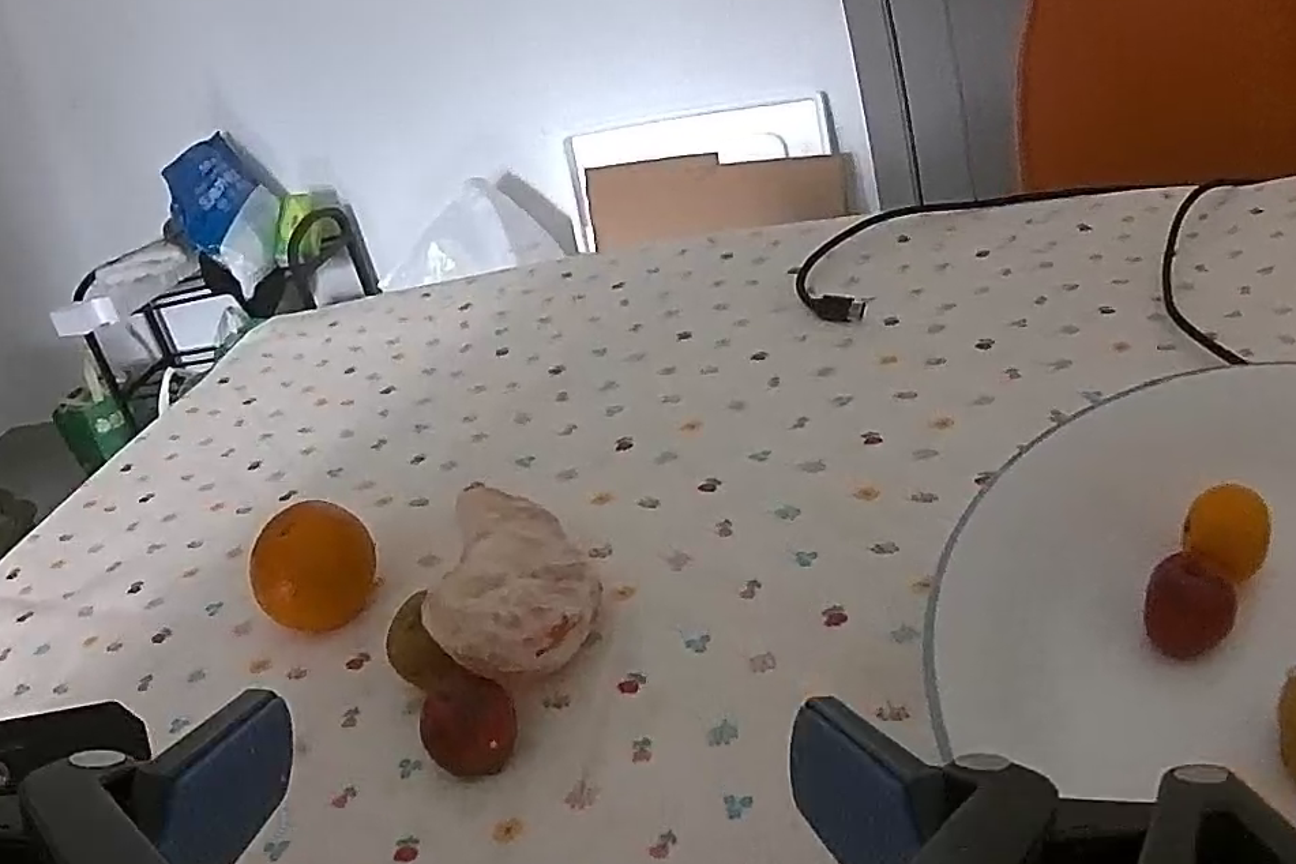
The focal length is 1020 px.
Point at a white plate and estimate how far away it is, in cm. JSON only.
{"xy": [1040, 662], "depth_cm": 20.4}
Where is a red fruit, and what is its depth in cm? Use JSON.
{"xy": [1191, 601], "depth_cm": 19.9}
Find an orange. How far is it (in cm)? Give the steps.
Pixel: (314, 564)
Endpoints: (313, 500), (313, 633)
Size in the image = 633 − 500 = 133 px
Physical size ≈ 4.2 cm
Depth = focal length × physical size ÷ size in the image = 1020 × 4.2 ÷ 133 = 32.2 cm
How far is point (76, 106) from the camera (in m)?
2.038
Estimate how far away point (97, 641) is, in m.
0.359
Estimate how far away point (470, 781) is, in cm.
25.3
